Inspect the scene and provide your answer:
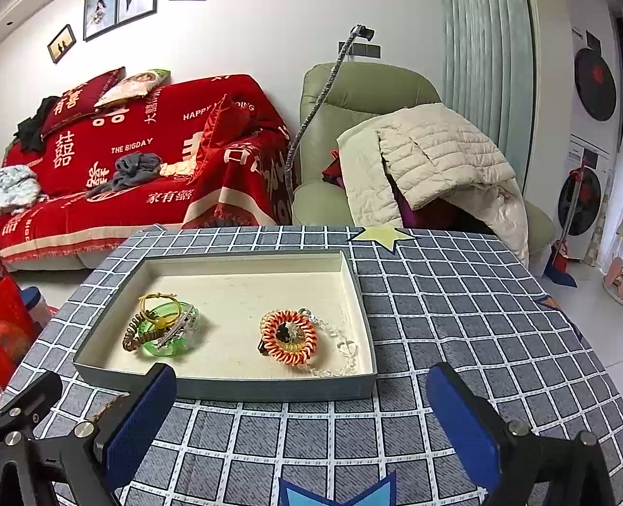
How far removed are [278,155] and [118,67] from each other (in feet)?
4.91

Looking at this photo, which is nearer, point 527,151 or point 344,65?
point 527,151

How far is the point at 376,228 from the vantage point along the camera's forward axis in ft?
1.75

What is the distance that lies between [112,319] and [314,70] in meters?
1.34

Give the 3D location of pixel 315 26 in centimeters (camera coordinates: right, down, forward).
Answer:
(4.2, -141.6, 144.9)

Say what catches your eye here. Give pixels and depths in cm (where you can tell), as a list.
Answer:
- bracelet (97, 416)
- tray (259, 388): 21.5 cm

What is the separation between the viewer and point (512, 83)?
909mm

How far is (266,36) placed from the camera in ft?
4.82

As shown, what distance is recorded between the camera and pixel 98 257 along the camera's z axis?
1.15m

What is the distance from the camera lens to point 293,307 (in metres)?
0.34

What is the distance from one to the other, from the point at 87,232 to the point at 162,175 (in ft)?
1.55

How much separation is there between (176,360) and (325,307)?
178mm

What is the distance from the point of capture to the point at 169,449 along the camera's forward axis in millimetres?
179

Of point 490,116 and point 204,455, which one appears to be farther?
point 490,116

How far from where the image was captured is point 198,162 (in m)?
1.15

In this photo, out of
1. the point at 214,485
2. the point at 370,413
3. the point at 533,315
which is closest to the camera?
the point at 214,485

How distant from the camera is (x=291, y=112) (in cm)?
164.8

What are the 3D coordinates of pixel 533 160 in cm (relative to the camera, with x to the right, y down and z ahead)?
(100.7, -45.0, 102.7)
